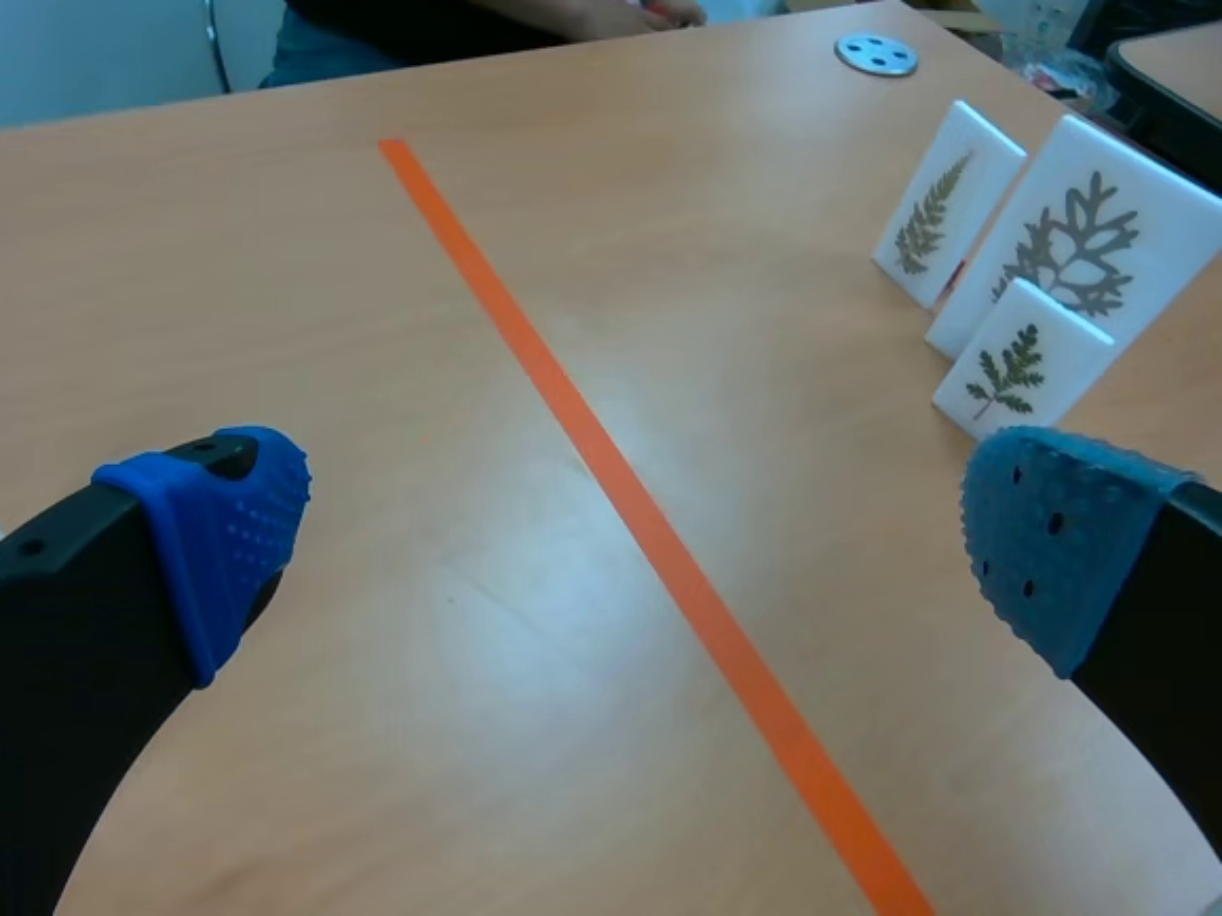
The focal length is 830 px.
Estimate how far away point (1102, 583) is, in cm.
8.7
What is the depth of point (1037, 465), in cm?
9.5
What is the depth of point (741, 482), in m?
0.42
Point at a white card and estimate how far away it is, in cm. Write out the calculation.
Position in the image: (969, 165)
Edge pixels: (897, 282), (993, 125)
Apparent size = √((993 − 897)² + (282 − 125)²) = 184 px
Real size ≈ 11.2 cm
Depth = focal length × real size ÷ apparent size = 830 × 11.2 ÷ 184 = 50.5 cm
